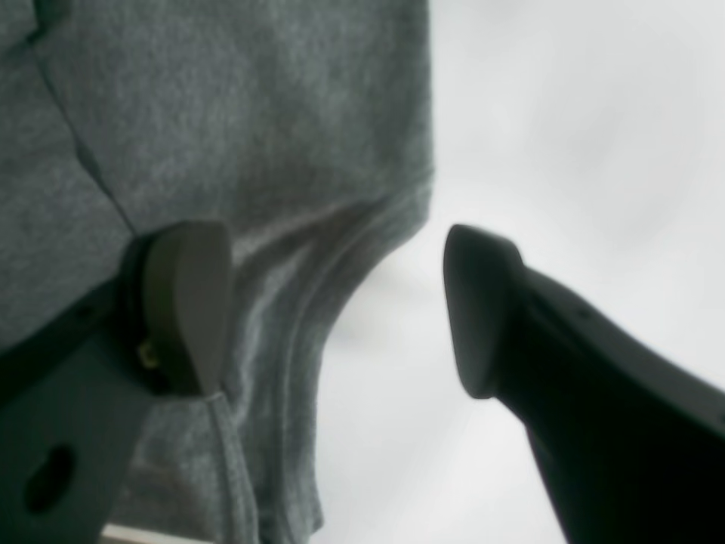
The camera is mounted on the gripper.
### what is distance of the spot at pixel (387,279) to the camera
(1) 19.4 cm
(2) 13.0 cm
1

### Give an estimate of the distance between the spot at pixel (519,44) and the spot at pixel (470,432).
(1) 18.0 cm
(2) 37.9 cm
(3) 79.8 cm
1

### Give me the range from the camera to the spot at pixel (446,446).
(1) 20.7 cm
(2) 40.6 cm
1

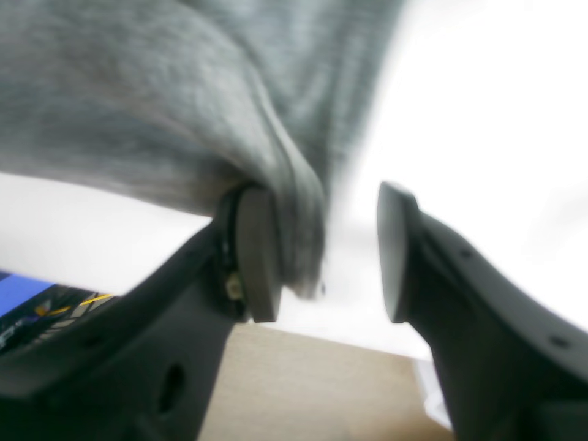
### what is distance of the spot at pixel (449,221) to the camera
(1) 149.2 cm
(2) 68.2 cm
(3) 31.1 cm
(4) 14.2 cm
4

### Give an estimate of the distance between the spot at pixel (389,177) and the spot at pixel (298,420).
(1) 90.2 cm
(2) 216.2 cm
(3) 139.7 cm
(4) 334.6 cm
3

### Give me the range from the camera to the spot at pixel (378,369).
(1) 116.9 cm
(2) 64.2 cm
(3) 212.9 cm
1

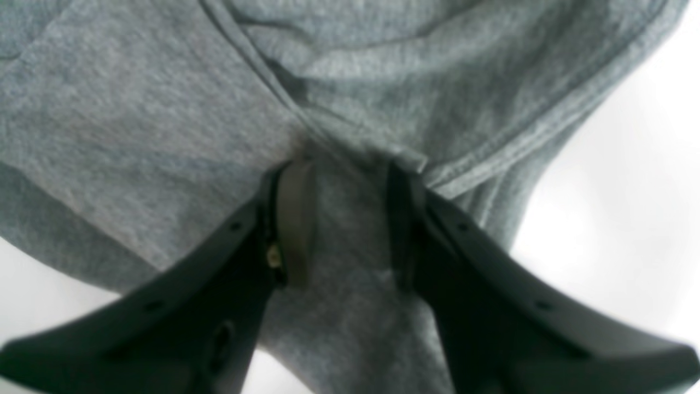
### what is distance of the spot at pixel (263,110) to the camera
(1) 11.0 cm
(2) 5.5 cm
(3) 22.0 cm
1

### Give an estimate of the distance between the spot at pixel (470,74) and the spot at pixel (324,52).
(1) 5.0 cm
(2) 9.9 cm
1

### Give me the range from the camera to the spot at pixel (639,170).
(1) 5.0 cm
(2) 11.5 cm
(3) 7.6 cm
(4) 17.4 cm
2

